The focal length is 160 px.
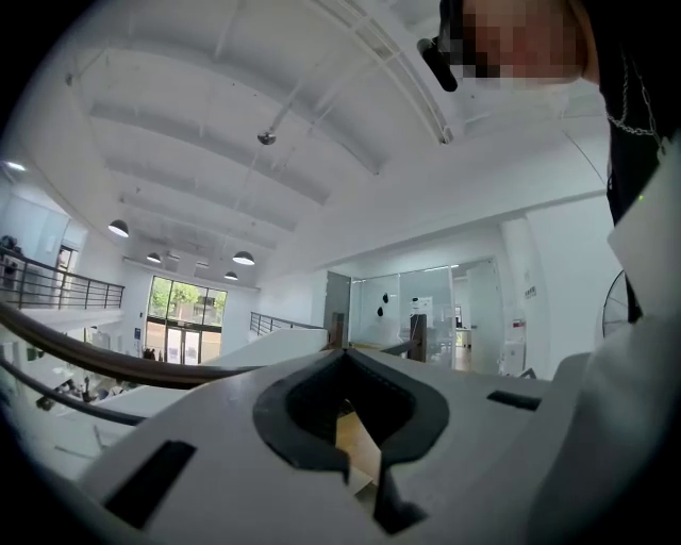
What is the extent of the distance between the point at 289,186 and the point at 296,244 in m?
1.622

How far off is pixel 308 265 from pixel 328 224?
3.391 ft

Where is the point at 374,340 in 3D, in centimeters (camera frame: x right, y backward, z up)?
(90.4, -428.8, -195.5)

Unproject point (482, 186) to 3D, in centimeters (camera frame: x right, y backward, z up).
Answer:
(153.9, -130.6, 92.4)

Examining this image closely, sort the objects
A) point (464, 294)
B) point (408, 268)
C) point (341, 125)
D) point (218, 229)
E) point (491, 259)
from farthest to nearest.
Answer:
point (464, 294) → point (218, 229) → point (408, 268) → point (491, 259) → point (341, 125)

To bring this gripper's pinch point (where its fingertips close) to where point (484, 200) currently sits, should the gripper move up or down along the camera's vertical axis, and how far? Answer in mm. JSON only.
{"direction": "up", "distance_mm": 797}

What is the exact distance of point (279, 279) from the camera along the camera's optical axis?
531.7cm

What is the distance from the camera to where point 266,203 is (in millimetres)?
3780

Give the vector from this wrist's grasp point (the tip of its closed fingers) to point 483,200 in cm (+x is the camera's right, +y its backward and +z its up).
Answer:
(149.2, -118.6, 80.0)

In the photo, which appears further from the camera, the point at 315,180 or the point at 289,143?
the point at 315,180

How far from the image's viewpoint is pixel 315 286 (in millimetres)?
3841

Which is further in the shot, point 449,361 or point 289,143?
point 449,361

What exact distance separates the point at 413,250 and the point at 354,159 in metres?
1.936

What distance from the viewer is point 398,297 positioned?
408.7 cm

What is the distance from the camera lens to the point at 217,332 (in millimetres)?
5915

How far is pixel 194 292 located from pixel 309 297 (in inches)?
229.42

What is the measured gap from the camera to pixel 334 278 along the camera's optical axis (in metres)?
4.435

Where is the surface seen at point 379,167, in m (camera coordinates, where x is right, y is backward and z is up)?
(0.669, -2.556, 1.854)

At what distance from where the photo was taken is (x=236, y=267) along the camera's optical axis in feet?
20.438

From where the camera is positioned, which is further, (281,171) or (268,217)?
(268,217)

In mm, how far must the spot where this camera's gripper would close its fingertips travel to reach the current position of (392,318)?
4357

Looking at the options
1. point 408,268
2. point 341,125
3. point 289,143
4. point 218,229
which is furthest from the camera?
point 218,229

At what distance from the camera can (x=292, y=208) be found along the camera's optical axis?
156.97 inches

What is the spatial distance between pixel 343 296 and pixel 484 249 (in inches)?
141.14

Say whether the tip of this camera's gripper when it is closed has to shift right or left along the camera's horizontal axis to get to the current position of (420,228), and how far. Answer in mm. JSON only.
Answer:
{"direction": "right", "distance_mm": 959}

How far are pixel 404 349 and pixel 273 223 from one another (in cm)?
439.7

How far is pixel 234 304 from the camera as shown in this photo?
6.275 m
